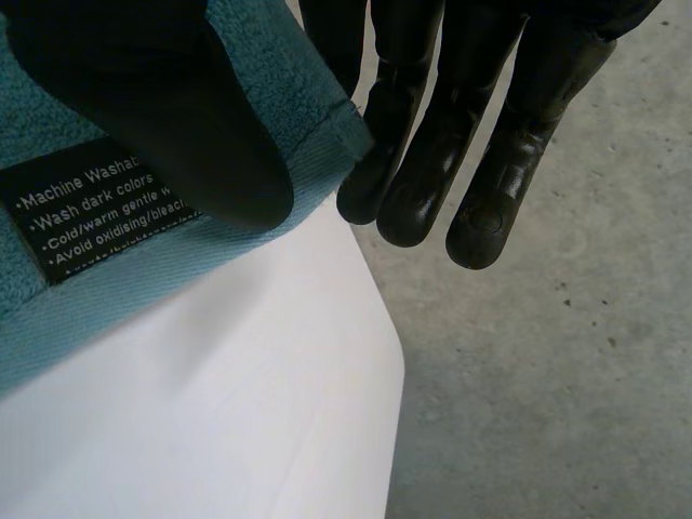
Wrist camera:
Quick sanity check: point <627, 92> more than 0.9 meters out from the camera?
No.
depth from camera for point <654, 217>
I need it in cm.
45.7 centimeters.
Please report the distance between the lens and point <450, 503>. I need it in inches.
25.4 inches.
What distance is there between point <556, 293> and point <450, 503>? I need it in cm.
37.2 centimeters.
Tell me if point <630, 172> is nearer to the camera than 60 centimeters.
Yes.
